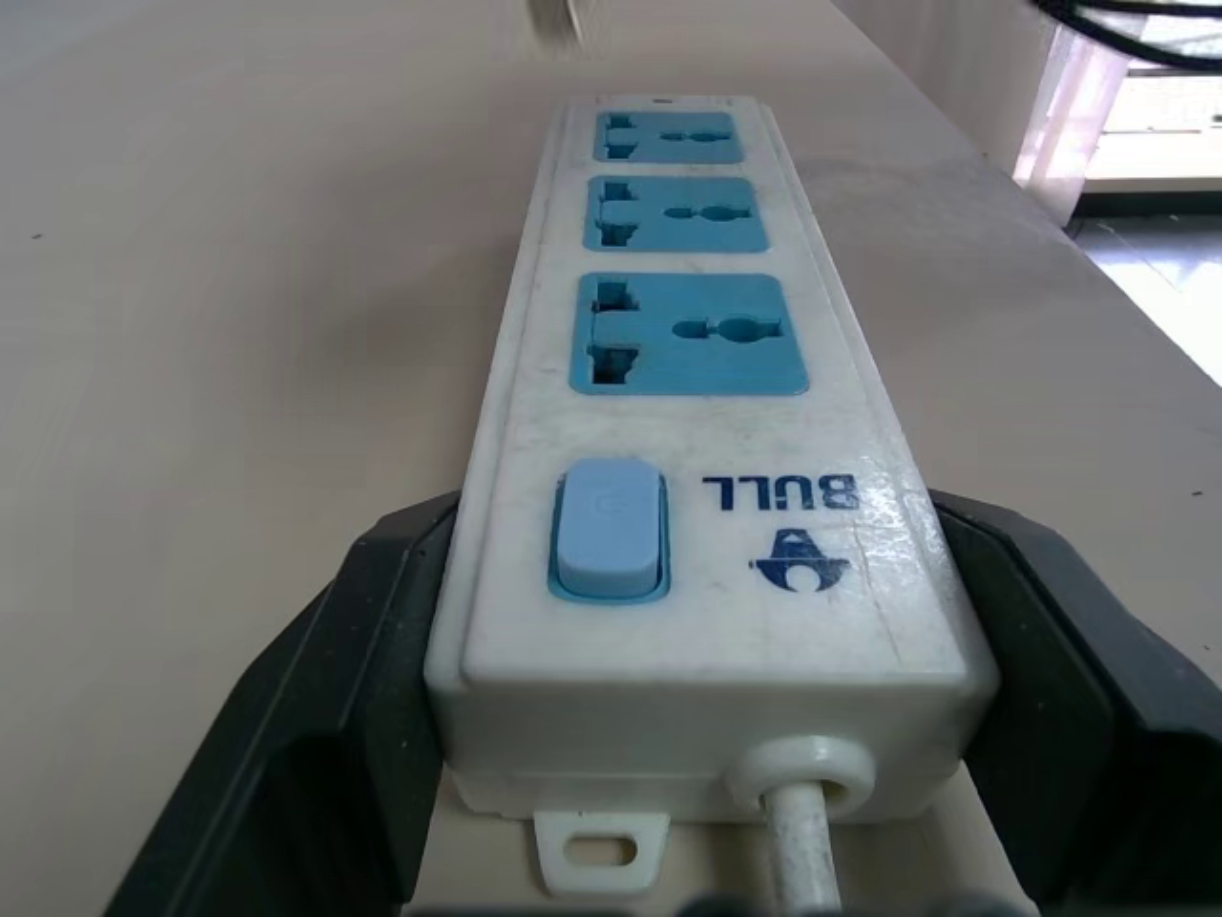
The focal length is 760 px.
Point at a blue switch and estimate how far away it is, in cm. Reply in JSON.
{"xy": [608, 554], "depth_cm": 7.8}
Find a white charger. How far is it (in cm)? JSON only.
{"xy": [707, 619], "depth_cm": 7.5}
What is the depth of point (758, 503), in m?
0.087
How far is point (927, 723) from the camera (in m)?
0.074
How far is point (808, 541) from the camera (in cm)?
8.1
